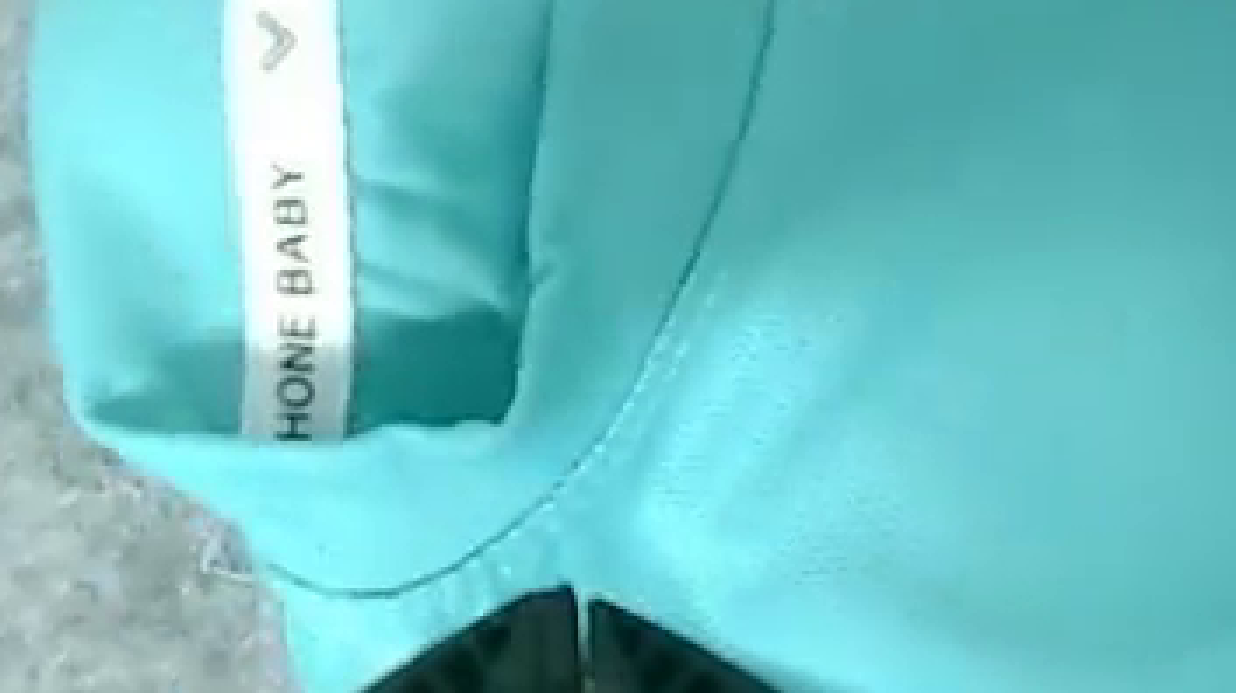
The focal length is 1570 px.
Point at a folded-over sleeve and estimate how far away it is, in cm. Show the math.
Pixel: (264, 225)
Opposite edges: (52, 319), (745, 118)
Apparent size = √((745 - 52)² + (319 - 118)²) = 722 px
Actual size ≈ 6.6 cm
Distance from the camera = focal length · actual size / apparent size = 1570 · 6.6 / 722 = 14.4 cm
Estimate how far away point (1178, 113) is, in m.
0.148
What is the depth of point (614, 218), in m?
0.147
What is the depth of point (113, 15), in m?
0.143
